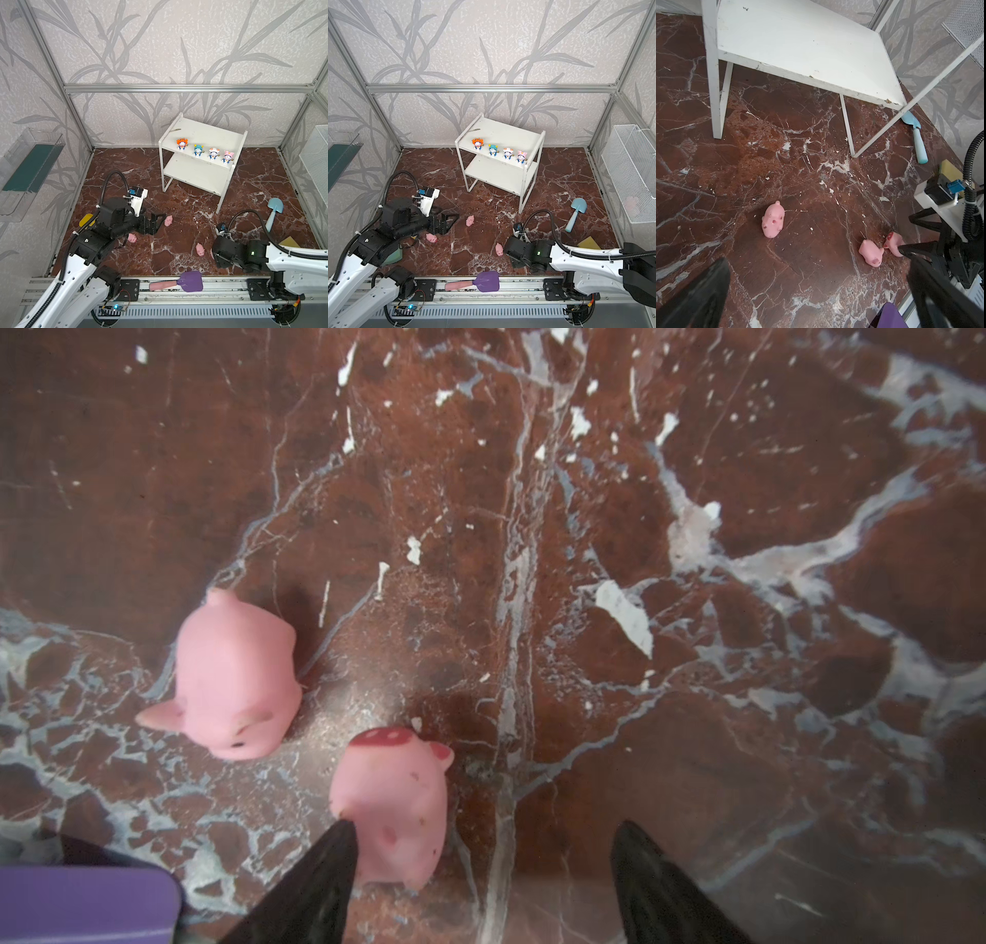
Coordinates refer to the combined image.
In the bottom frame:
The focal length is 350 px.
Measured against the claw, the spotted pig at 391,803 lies left.
